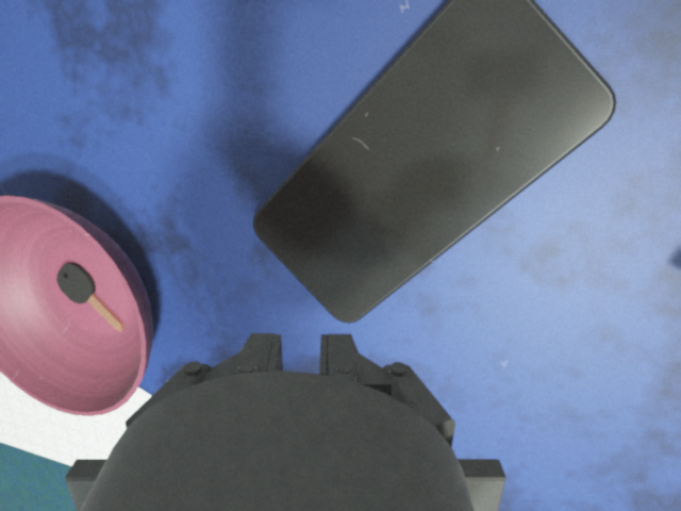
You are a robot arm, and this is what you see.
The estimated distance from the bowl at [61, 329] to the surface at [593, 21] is 0.34 meters.
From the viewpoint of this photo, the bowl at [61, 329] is 0.31 meters away.
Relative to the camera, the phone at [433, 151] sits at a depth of 0.20 meters.
